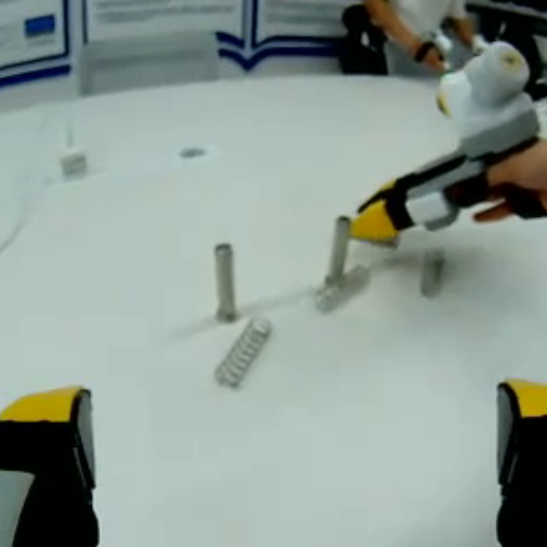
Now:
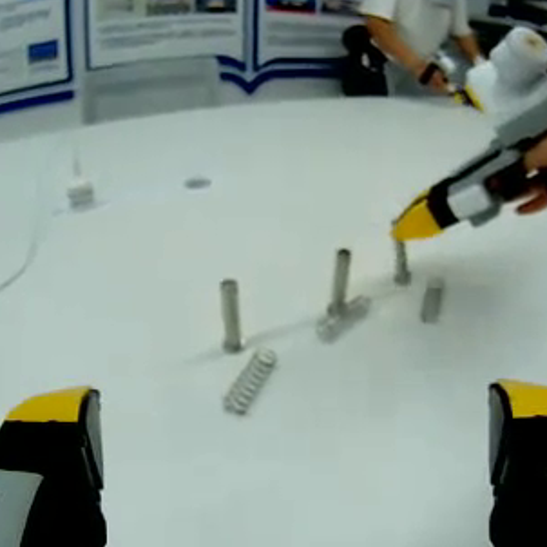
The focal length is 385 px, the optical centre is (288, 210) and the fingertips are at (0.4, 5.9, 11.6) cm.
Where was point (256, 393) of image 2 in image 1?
[250, 364]
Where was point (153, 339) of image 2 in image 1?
[144, 308]
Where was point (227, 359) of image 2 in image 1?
[220, 329]
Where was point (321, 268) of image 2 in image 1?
[319, 237]
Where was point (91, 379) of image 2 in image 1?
[82, 376]
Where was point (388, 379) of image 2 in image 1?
[386, 354]
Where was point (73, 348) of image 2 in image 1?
[63, 319]
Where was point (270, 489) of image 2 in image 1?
[264, 467]
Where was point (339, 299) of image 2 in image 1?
[337, 269]
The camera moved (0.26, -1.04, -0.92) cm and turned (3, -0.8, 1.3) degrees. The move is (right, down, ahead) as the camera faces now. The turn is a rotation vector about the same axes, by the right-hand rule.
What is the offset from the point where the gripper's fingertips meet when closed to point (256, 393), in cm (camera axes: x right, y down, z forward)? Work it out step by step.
Same point in image 1: (250, 364)
Lens distortion: too large to triangulate
Estimated depth ≈ 23.3 cm
Right of the camera ≈ -2.2 cm
Down from the camera ≈ 12.0 cm
Offset = (right, down, depth) - fingertips = (-2.2, 12.0, 23.3) - (0.4, 5.9, 11.6) = (-2.6, 6.1, 11.7) cm
Would closing now pinch that exact spot? no
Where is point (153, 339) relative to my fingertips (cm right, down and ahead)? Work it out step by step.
Same point in image 1: (144, 308)
Lens distortion: too large to triangulate
Estimated depth ≈ 27.4 cm
Right of the camera ≈ -10.5 cm
Down from the camera ≈ 10.0 cm
Offset = (right, down, depth) - fingertips = (-10.5, 10.0, 27.4) - (0.4, 5.9, 11.6) = (-10.9, 4.1, 15.8) cm
Would closing now pinch that exact spot? no
